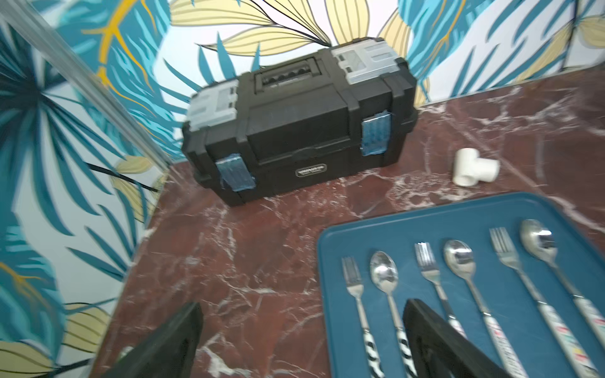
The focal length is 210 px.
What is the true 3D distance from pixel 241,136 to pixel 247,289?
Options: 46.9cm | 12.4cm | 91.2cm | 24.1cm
24.1cm

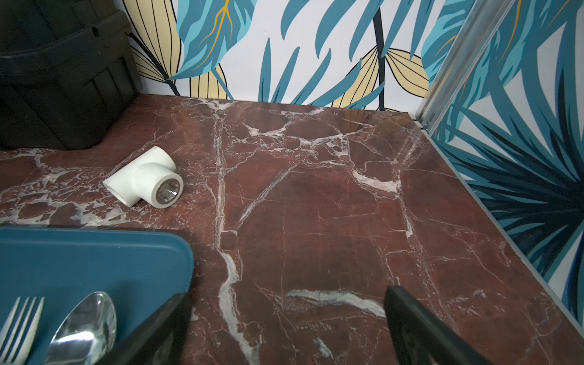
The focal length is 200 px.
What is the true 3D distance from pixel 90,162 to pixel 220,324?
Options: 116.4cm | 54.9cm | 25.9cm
25.9cm

